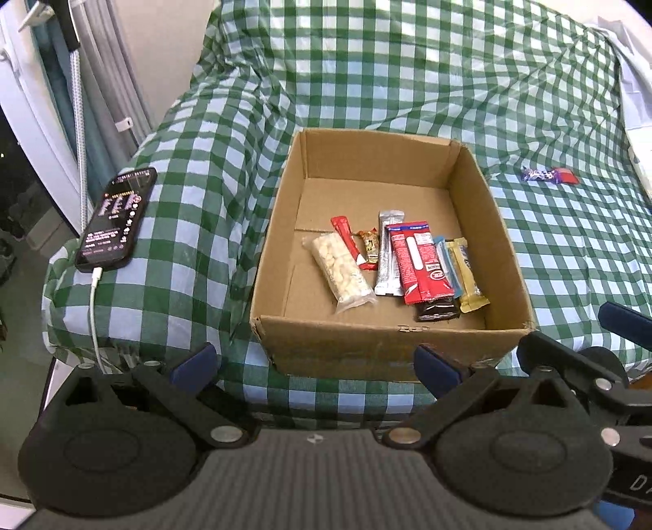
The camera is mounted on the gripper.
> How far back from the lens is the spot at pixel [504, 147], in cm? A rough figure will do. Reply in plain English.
Close to 57cm.
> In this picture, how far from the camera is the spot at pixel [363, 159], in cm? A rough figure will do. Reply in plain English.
49cm from the camera.
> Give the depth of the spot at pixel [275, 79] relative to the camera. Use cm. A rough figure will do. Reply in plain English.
The spot at pixel [275, 79] sits about 59cm away.
